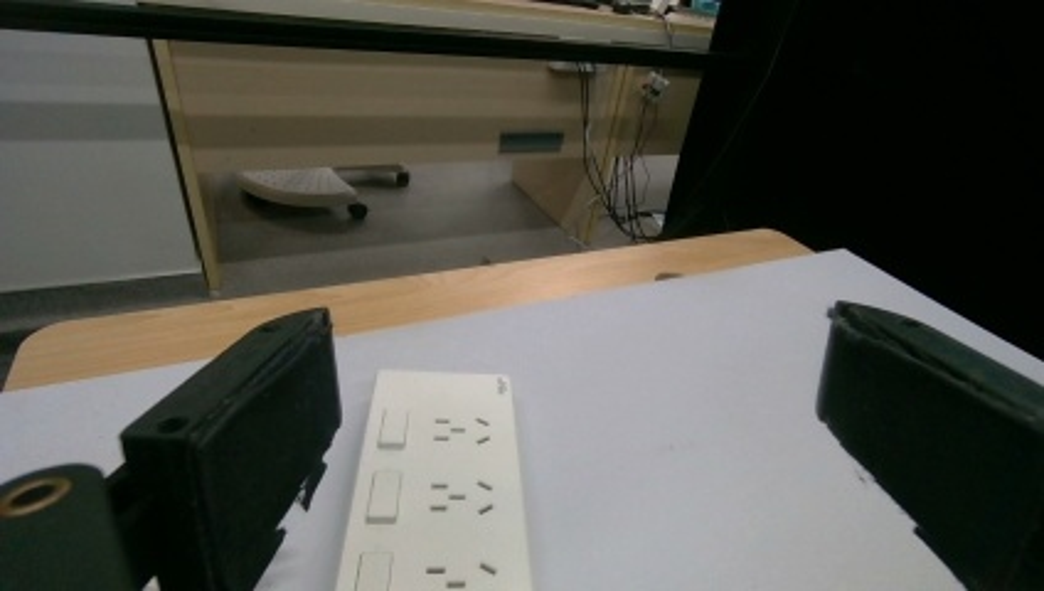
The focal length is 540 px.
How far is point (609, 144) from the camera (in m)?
1.726
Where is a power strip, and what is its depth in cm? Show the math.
Location: (439, 491)
Edges: (358, 480), (520, 480)
Apparent size = 520 - 358 = 162 px
Real size ≈ 8.2 cm
Depth = focal length × real size / apparent size = 540 × 8.2 / 162 = 27.3 cm
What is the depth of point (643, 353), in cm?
42.3
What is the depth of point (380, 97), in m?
1.338
